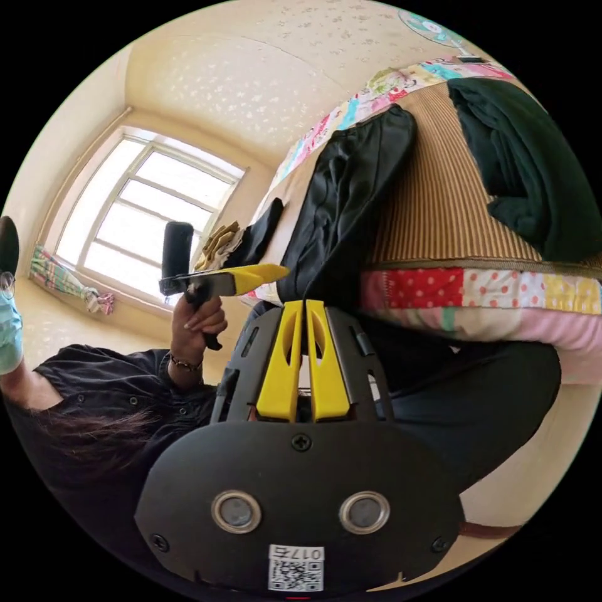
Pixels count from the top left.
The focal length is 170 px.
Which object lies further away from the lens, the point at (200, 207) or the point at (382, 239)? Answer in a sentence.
Of the point at (200, 207) and the point at (382, 239), the more distant from the viewpoint is the point at (200, 207).
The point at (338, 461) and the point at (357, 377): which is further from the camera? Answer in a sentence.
Of the point at (338, 461) and the point at (357, 377), the one with the larger depth is the point at (357, 377).
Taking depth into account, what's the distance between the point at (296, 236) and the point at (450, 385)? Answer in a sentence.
The direct distance between the point at (296, 236) and the point at (450, 385) works out to 54.4 cm.
